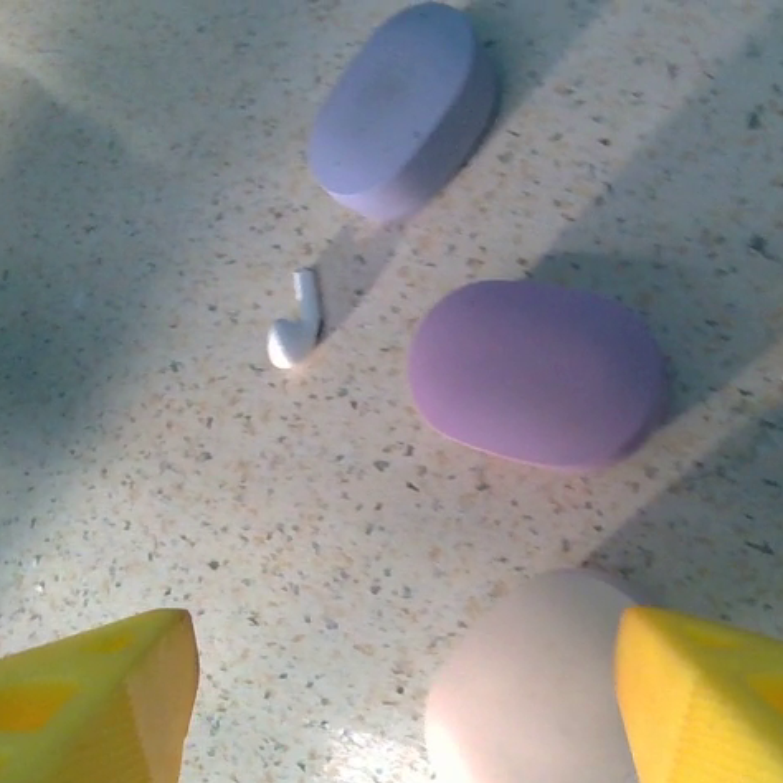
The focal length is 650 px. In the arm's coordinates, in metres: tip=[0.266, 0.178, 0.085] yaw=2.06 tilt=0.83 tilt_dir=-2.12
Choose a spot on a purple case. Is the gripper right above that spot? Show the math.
Purple case: at (405, 116)
Where the gripper would land: (521, 615)
Gap right in the image ~ -0.023 m
Gap up in the image ~ 0.127 m
Image right, in the arm's axes = (cos(yaw), sin(yaw)) = (cos(2.06), sin(2.06)) = (-0.470, 0.883)
Image up, in the arm's axes = (-sin(yaw), cos(yaw)) = (-0.883, -0.470)
Move = gap right * image right + gap up * image up = -0.023 * (-0.470, 0.883) + 0.127 * (-0.883, -0.470) = (-0.101, -0.080) m
Goal = tip + move = (0.266, 0.178) + (-0.101, -0.080) = (0.165, 0.098) m
Distance to move = sqrt((-0.101)**2 + (-0.080)**2) = 0.129 m
Lined up (within 0.02 m)? 0.129 >= 0.02, so no
